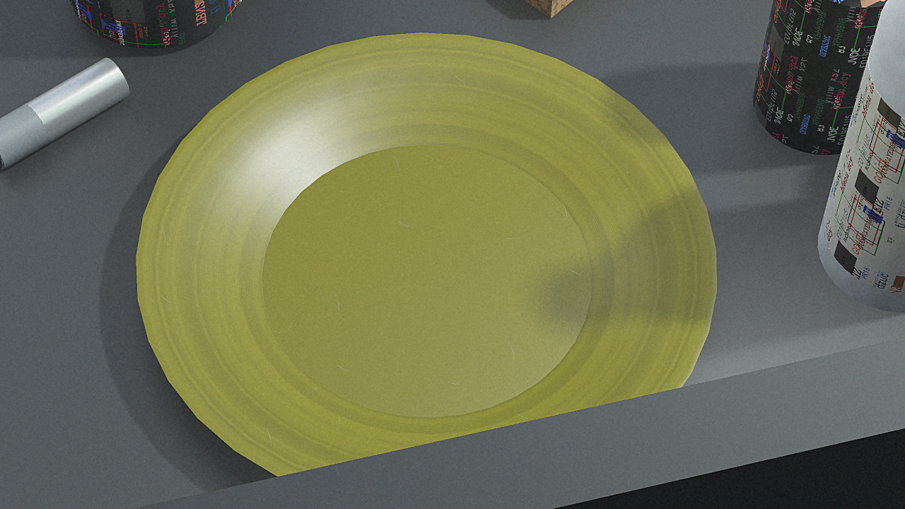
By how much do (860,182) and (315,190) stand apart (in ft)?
0.81

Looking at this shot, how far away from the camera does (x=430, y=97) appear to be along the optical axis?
3.233 feet

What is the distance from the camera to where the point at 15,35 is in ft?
3.33

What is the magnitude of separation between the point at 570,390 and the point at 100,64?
27.3cm

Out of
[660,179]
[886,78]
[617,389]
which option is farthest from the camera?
[660,179]

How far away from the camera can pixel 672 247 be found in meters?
0.93

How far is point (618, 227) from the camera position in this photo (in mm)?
947

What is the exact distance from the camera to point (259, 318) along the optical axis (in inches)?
36.21

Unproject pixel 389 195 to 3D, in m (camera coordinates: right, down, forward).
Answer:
(-0.029, -0.027, 0.961)

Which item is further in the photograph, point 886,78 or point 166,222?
point 166,222

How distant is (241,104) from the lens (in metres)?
0.97

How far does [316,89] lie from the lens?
3.217ft

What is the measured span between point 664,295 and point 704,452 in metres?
0.51

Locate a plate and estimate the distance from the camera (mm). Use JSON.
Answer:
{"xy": [419, 251], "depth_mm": 944}

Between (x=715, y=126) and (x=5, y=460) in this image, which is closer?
(x=5, y=460)

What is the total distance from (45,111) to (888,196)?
381mm

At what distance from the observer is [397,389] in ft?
2.96

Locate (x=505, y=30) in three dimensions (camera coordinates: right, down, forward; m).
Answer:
(0.026, -0.109, 1.025)
